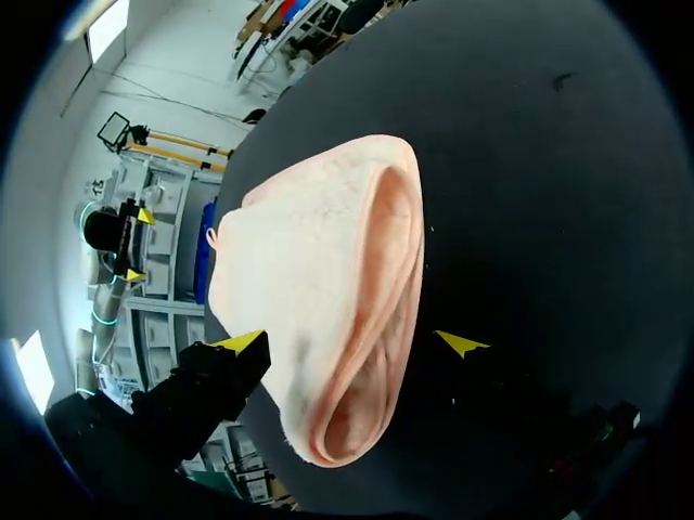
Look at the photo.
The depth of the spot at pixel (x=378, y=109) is 158 millimetres.
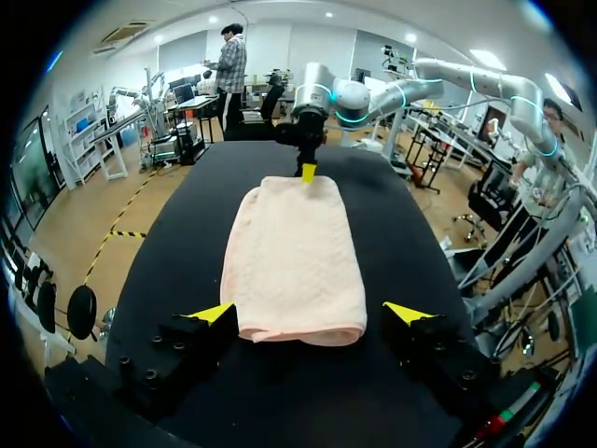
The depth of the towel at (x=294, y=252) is 305 millimetres.
